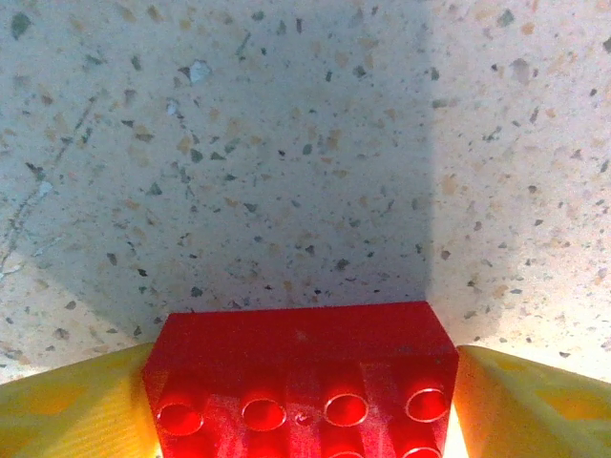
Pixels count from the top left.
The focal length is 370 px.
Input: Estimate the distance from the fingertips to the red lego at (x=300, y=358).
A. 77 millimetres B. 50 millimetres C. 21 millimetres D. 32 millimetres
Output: C
